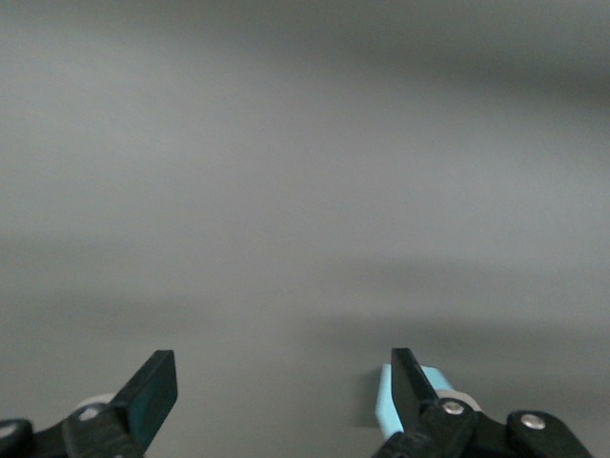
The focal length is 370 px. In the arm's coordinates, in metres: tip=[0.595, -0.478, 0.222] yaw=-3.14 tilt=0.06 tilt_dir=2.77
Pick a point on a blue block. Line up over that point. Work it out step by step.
Blue block: pixel (381, 401)
Going straight down, the gripper lands at: (285, 267)
Gap right in the image: about 0.105 m
Gap up in the image: about -0.159 m
Image right, in the arm's axes = (cos(yaw), sin(yaw)) = (cos(-3.14), sin(-3.14)) = (-1.000, -0.002)
Image up, in the arm's axes = (-sin(yaw), cos(yaw)) = (0.002, -1.000)
Move = gap right * image right + gap up * image up = 0.105 * (-1.000, -0.002) + (-0.159) * (0.002, -1.000) = (-0.105, 0.159) m
Target = tip + move = (0.595, -0.478) + (-0.105, 0.159) = (0.490, -0.319) m
Distance to move = sqrt((-0.105)^2 + 0.159^2) = 0.191 m
Lined up already (within 0.02 m)? 0.191 >= 0.02, so no
